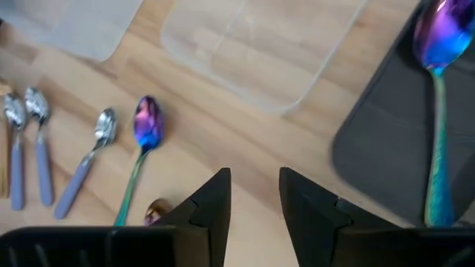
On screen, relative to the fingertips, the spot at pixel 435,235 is lower.
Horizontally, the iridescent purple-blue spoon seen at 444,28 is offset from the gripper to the right.
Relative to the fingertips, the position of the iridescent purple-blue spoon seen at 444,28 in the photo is higher.
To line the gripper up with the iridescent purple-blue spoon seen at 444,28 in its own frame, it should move 15.5 cm to the right and 6.7 cm up.
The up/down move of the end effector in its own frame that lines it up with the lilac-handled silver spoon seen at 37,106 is 2.5 cm down.
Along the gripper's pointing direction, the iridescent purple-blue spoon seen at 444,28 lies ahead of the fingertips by 11.3 cm.
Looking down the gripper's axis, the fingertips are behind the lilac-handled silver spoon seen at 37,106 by 22.6 cm.
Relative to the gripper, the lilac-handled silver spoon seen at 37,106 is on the left.
